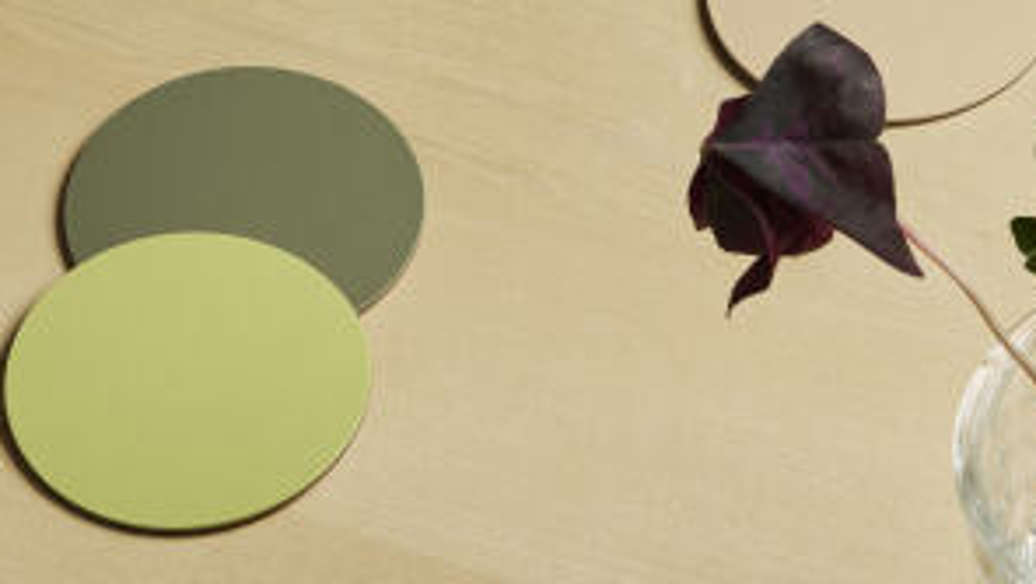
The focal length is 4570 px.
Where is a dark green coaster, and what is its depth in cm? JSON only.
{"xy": [253, 173], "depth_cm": 131.0}
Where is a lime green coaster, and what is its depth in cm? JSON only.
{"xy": [187, 379], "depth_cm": 127.0}
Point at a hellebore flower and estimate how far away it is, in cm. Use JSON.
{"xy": [799, 162], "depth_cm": 100.6}
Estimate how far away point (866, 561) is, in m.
1.223
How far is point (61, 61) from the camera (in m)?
1.339
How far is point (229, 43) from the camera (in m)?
1.339
